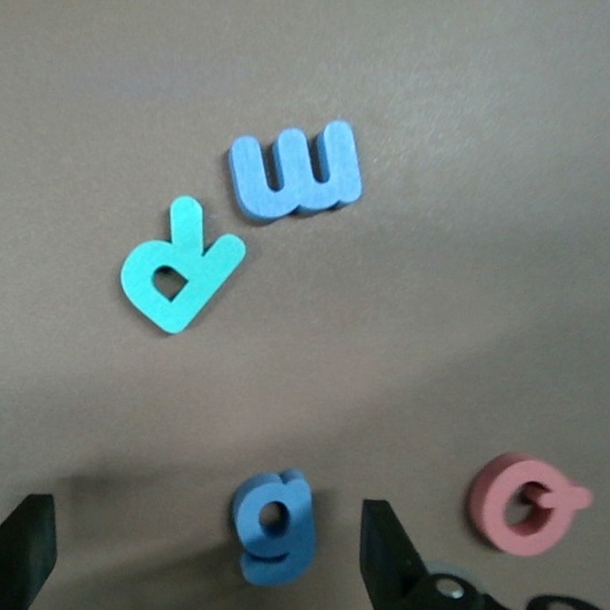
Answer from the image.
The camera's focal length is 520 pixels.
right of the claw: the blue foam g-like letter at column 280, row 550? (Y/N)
Y.
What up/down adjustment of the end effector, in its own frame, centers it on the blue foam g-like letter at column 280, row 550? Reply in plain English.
0.5 cm down in the tool frame.
